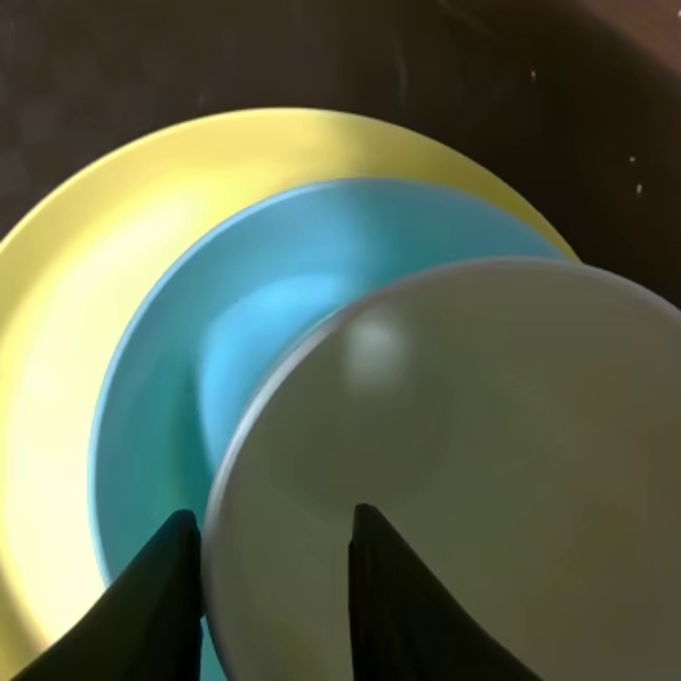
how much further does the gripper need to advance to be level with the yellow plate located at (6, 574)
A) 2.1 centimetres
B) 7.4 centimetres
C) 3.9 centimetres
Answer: C) 3.9 centimetres
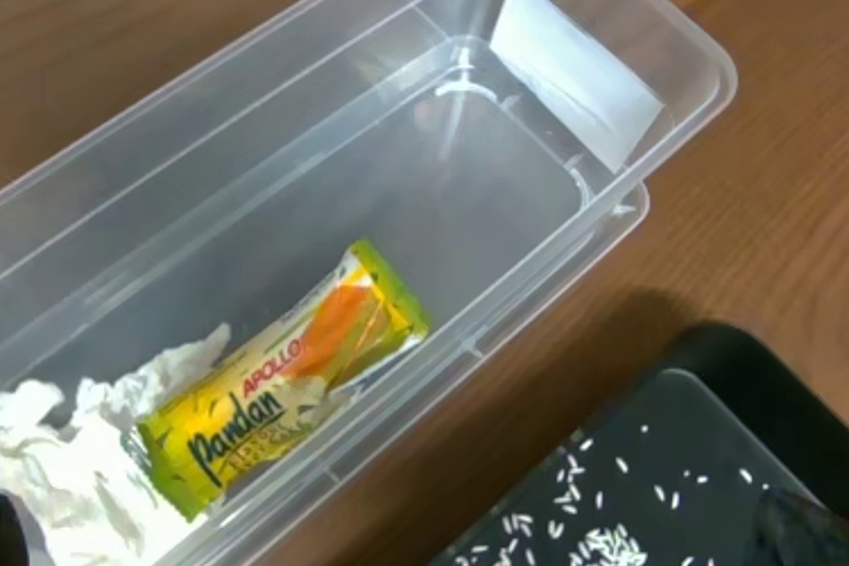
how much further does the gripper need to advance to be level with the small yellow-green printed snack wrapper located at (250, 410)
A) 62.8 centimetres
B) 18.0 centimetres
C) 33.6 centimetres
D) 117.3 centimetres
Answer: B) 18.0 centimetres
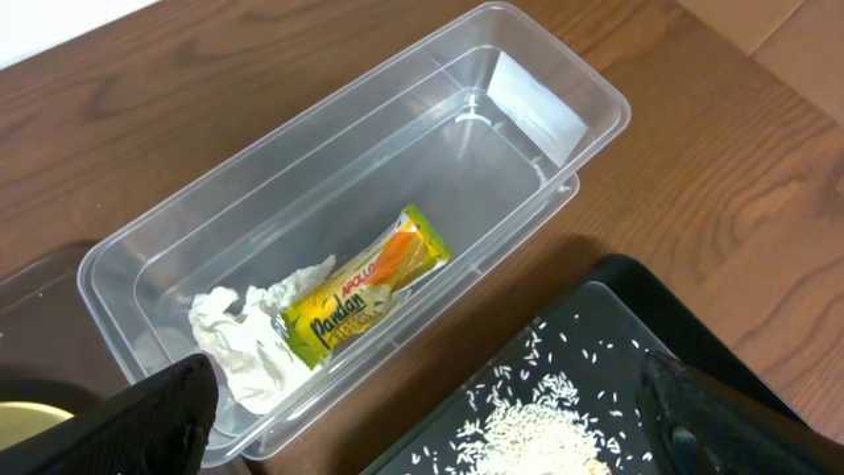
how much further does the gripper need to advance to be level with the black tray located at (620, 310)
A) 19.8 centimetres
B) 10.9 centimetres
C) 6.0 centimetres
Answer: A) 19.8 centimetres
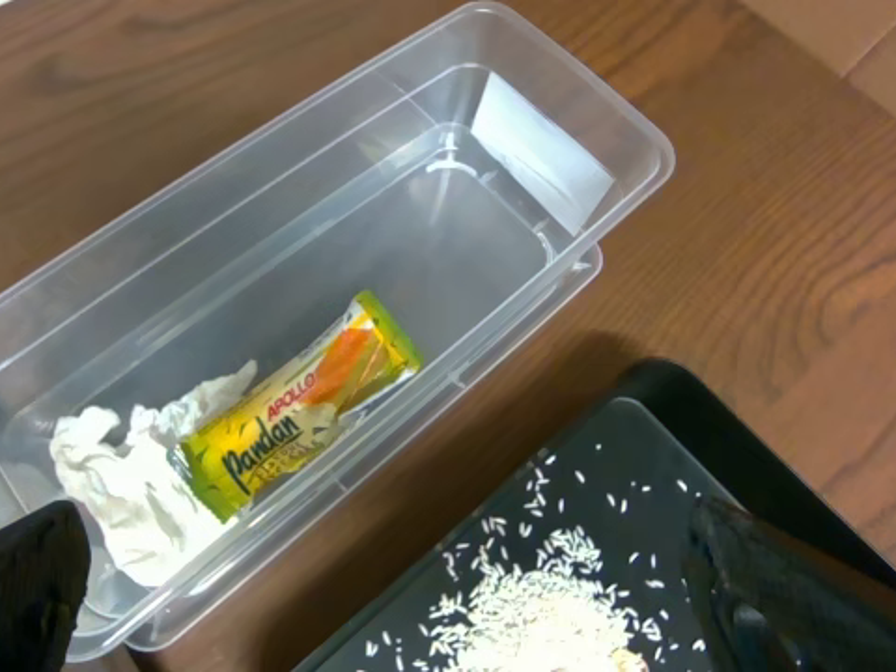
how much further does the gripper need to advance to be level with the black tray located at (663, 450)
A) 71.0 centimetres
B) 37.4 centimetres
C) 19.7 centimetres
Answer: C) 19.7 centimetres
